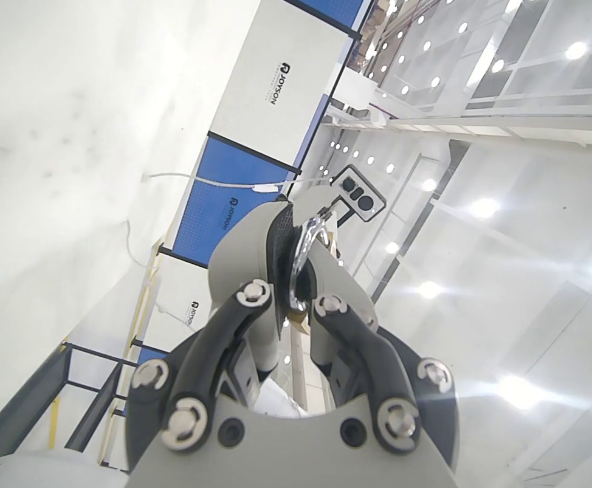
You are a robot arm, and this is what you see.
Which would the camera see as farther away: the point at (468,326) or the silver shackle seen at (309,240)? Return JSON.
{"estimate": "point at (468,326)"}
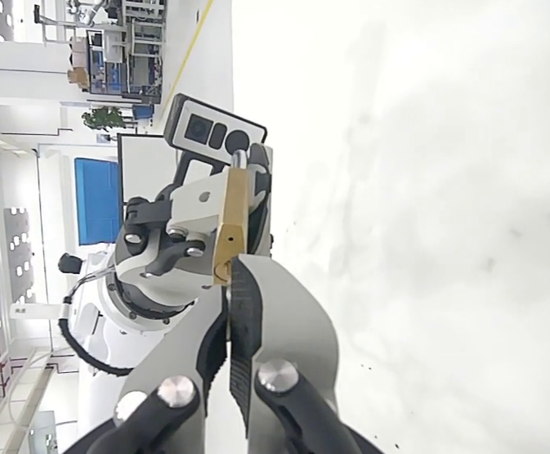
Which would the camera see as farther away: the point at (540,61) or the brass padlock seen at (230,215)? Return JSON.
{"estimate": "point at (540,61)"}
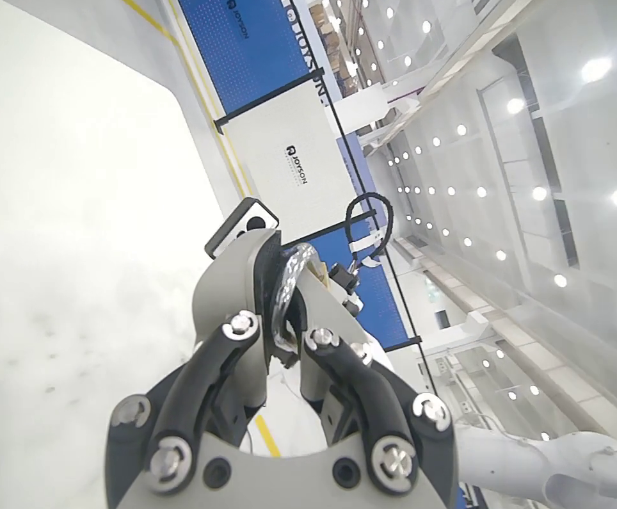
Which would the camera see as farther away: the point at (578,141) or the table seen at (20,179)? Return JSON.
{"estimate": "point at (578,141)"}
